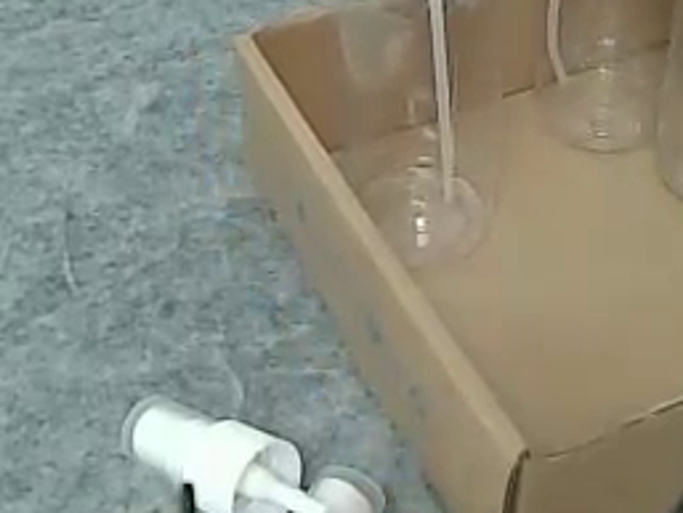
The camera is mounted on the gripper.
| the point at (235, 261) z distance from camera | 32.9cm |
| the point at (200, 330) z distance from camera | 31.3cm |
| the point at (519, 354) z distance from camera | 32.3cm |
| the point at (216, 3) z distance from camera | 40.9cm |
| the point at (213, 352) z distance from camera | 30.8cm |
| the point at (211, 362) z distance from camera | 30.5cm |
